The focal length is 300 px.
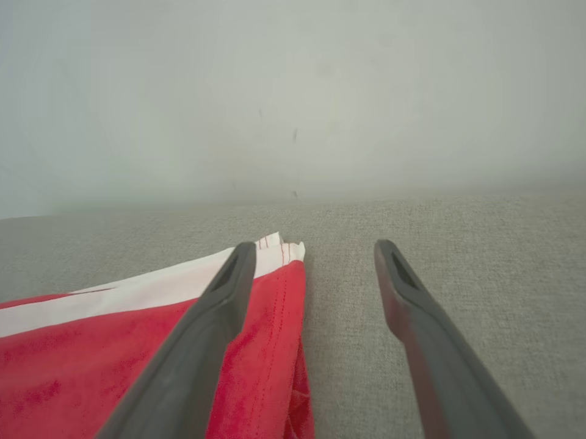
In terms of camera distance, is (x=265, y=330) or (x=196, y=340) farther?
(x=265, y=330)

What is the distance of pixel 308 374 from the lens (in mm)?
149

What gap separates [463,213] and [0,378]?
1.060 feet

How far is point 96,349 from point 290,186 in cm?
29.1

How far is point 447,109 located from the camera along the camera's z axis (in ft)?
0.98

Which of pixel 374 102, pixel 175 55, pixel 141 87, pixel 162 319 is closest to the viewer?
pixel 162 319

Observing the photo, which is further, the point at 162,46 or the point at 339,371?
the point at 162,46

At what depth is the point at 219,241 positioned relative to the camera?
0.27m

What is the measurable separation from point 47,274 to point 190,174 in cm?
21.3

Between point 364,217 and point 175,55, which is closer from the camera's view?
point 364,217

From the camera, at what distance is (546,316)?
0.13 m

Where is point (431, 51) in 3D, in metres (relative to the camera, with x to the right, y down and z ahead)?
(0.128, -0.156, 0.272)

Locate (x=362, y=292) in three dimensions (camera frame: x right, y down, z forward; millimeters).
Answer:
(43, 45, 177)

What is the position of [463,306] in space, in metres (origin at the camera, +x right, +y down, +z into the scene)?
(0.092, 0.047, 0.148)

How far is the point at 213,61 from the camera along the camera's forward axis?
1.125ft

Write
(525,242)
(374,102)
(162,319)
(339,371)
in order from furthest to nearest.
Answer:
(374,102) > (162,319) > (525,242) > (339,371)

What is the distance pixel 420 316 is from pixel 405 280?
0.02 metres

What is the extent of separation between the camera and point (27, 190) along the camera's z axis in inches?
23.51

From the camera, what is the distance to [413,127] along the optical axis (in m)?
0.32

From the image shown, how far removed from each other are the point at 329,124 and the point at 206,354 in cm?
31.9

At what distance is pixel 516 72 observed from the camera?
25.9 cm

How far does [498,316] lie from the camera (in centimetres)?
13.8

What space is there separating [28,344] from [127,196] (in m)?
0.36
